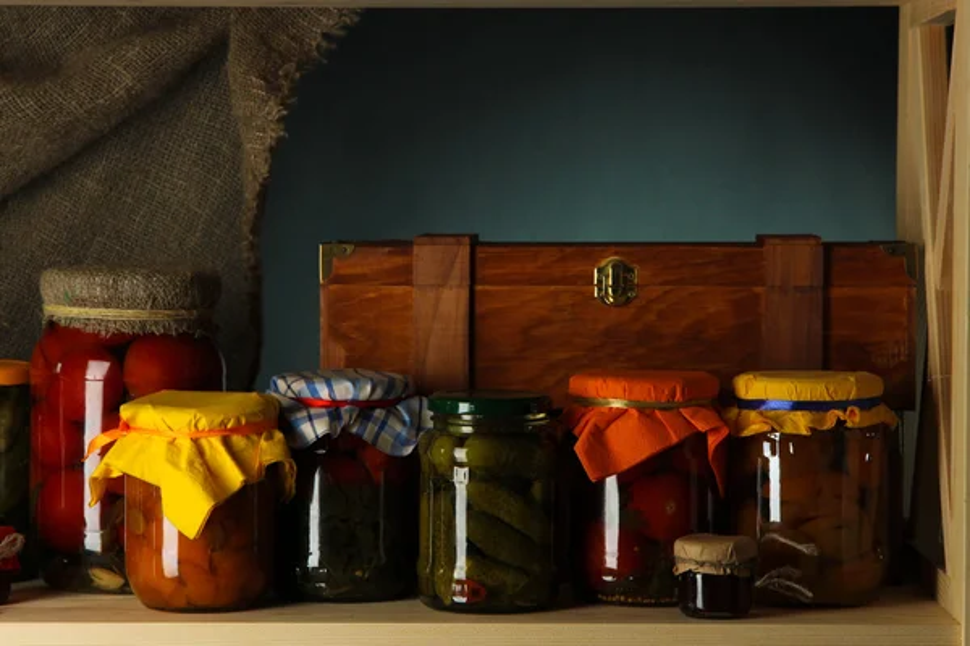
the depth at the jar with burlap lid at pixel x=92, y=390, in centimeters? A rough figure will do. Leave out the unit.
160
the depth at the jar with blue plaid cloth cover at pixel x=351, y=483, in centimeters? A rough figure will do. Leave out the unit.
155
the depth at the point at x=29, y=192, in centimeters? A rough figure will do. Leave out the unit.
184
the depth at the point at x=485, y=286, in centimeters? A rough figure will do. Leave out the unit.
165
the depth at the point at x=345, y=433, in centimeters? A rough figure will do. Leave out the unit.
155
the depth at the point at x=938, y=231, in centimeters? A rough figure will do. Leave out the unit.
159
